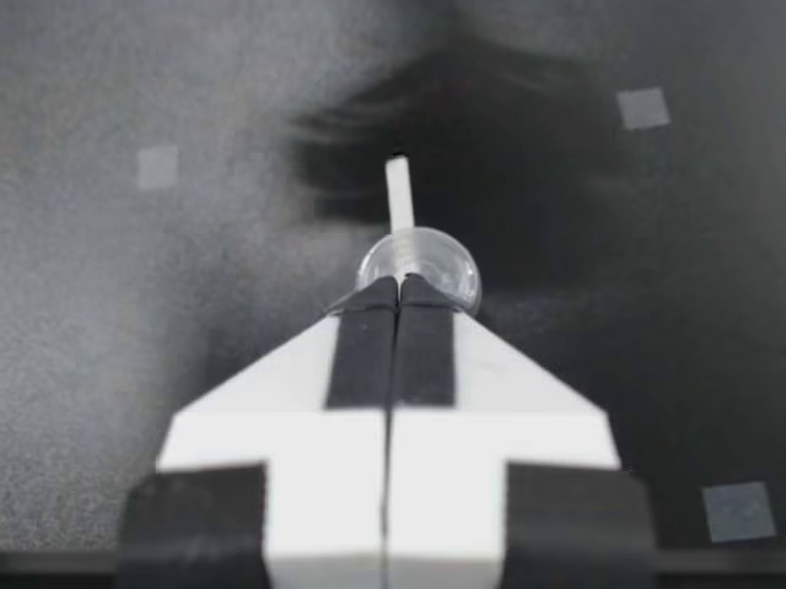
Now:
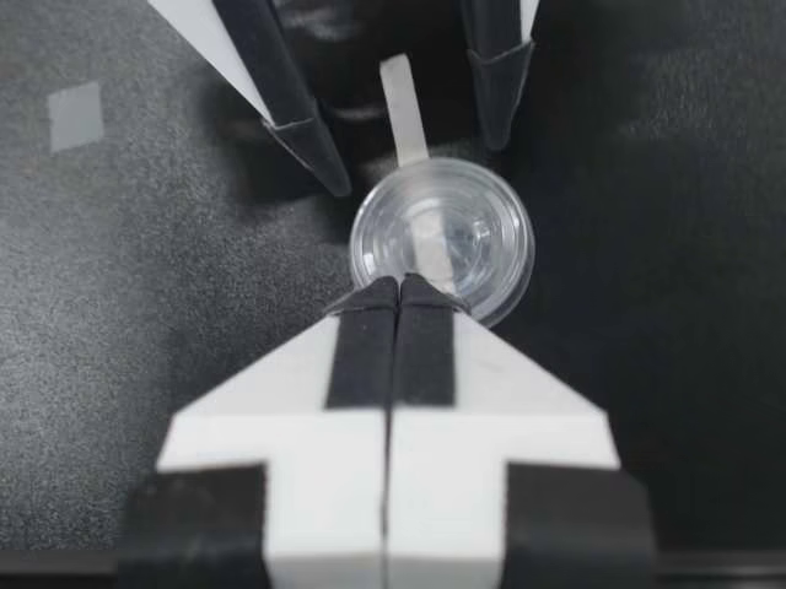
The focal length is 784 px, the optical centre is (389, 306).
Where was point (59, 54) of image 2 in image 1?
[150, 122]
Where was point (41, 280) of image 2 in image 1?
[115, 281]
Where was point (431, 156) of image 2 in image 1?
[416, 225]
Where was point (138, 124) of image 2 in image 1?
[204, 179]
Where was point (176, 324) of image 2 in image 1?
[215, 324]
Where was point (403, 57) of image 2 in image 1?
[403, 159]
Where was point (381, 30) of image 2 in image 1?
[390, 138]
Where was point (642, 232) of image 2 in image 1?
[555, 298]
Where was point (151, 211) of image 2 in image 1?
[206, 242]
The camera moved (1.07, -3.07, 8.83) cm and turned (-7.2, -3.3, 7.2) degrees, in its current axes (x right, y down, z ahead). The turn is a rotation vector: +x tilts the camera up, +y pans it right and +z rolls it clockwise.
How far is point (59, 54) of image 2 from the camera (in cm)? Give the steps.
Match in image 1: (150, 122)
Lens distortion: small
With the camera's turn undone = (150, 122) rotated by (7.2, 3.3, -7.2) degrees = (163, 48)
Shift in x = 163 - 59 = 104 px
Pixels from centre = 163 - 389 = -226 px
Depth = (focal length * move right - pixels from centre * move ahead) / shift = (784 * 1.07 - (-226) * 8.83) / 104 = (838.88 - (-1995.58)) / 104 = 2834.46 / 104 = 27.3 cm
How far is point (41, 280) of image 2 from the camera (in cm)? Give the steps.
Match in image 1: (115, 281)
Lens distortion: small
With the camera's turn undone = (115, 281) rotated by (7.2, 3.3, -7.2) degrees = (155, 215)
Shift in x = 155 - 41 = 114 px
Pixels from centre = 155 - 389 = -234 px
Depth = (focal length * move right - pixels from centre * move ahead) / shift = (784 * 1.07 - (-234) * 8.83) / 114 = (838.88 - (-2066.22)) / 114 = 2905.1 / 114 = 25.5 cm
